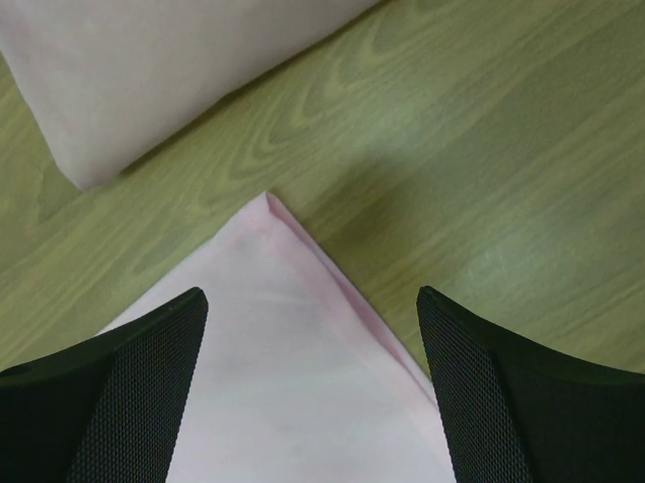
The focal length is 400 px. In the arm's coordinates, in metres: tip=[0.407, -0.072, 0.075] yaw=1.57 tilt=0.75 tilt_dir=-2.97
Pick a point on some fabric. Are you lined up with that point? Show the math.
Fabric: pixel (307, 392)
Spot straight below the gripper: (331, 265)
Error right in the picture ≈ -0.014 m
Error up in the picture ≈ -0.074 m
Picture right, in the arm's axes = (cos(yaw), sin(yaw)) = (cos(1.57), sin(1.57)) = (0.001, 1.000)
Picture up, in the arm's axes = (-sin(yaw), cos(yaw)) = (-1.000, 0.001)
Move = error right × picture right + error up × picture up = -0.014 × (0.001, 1.000) + (-0.074) × (-1.000, 0.001) = (0.074, -0.014) m
New position = tip + move = (0.407, -0.072) + (0.074, -0.014) = (0.481, -0.086) m
Distance to move = √(0.074² + (-0.014)²) = 0.075 m
Lined up (within 0.02 m)? 0.075 ≥ 0.02, so no
